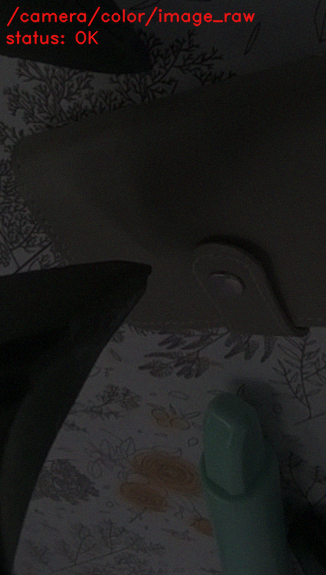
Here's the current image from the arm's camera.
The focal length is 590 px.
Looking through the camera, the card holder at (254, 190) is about 13.5 centimeters away.
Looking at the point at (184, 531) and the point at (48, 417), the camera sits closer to the point at (48, 417).
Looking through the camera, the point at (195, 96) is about 13.1 centimeters away.
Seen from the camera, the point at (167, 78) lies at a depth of 14.5 centimeters.
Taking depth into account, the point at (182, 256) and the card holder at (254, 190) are 3.2 centimeters apart.
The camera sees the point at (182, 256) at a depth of 15.9 centimeters.
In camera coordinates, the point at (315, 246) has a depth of 14.0 centimeters.
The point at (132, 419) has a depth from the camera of 28.5 centimeters.
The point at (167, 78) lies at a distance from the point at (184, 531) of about 29.1 centimeters.
